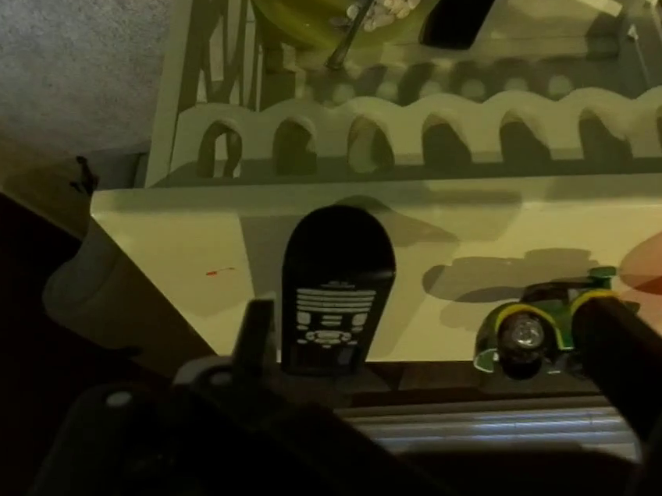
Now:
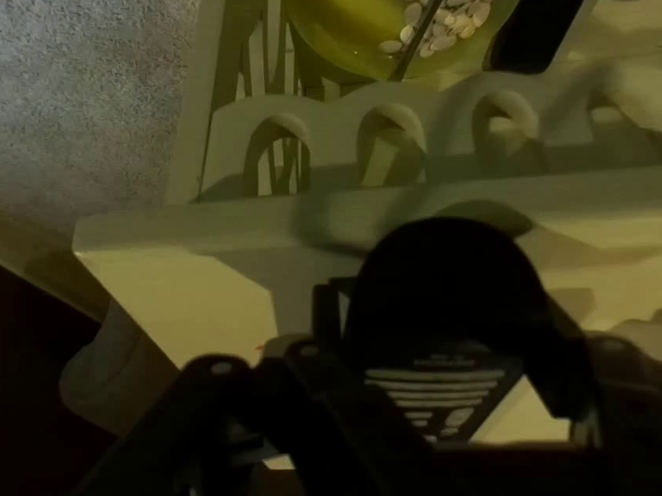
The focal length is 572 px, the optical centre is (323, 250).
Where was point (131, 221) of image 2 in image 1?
[126, 197]
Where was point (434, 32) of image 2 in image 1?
[375, 11]
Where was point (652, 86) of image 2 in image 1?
[466, 115]
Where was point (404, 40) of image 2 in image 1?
[350, 16]
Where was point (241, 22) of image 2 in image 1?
[203, 28]
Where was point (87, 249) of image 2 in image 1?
[99, 213]
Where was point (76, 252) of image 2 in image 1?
[93, 214]
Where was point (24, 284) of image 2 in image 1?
[4, 199]
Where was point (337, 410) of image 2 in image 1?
on the gripper
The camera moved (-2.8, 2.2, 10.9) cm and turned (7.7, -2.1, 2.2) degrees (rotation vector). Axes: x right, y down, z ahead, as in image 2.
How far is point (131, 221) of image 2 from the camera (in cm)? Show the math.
Match in image 1: (126, 197)
Lens distortion: small
With the camera's turn undone = (126, 197) rotated by (-7.7, 2.1, -2.2) degrees = (149, 281)
Shift in y = 281 − 221 = 60 px
Pixels from centre = 281 − 250 = 31 px
Depth = (focal length × move down − pixels from centre × move ahead) ÷ shift = (572 × 2.2 − 31 × 10.9) ÷ 60 = (1258.4 − 337.9) ÷ 60 = 920.5 ÷ 60 = 15.3 cm
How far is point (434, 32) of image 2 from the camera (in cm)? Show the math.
Match in image 1: (375, 11)
Lens distortion: small
With the camera's turn undone = (375, 11) rotated by (-7.7, 2.1, -2.2) degrees = (386, 94)
Shift in y = 94 − 32 = 62 px
Pixels from centre = 94 − 250 = -156 px
Depth = (focal length × move down − pixels from centre × move ahead) ÷ shift = (572 × 2.2 − (-156) × 10.9) ÷ 62 = (1258.4 − (-1700.4)) ÷ 62 = 2958.8 ÷ 62 = 47.7 cm
